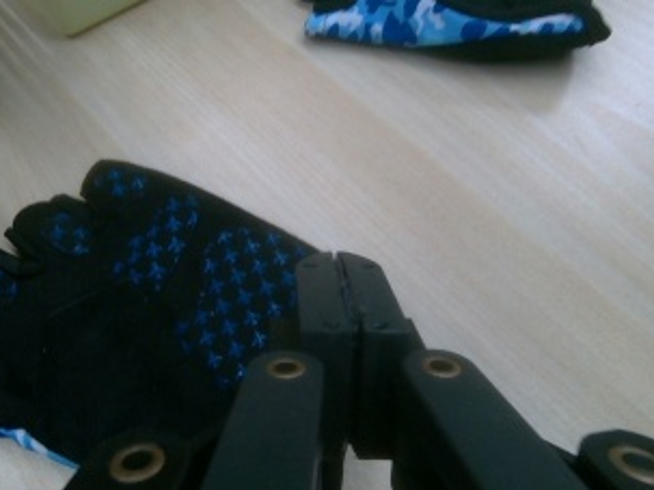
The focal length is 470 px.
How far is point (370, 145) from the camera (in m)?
0.169
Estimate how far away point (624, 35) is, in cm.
19.5
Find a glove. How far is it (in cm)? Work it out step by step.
Pixel: (111, 322)
Edge pixels: (66, 463), (156, 173)
Apparent size = √((156 − 66)² + (463 − 173)²) = 304 px
Actual size ≈ 8.6 cm
Distance = focal length × actual size ÷ apparent size = 470 × 8.6 ÷ 304 = 13.3 cm
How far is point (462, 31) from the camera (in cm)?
17.8
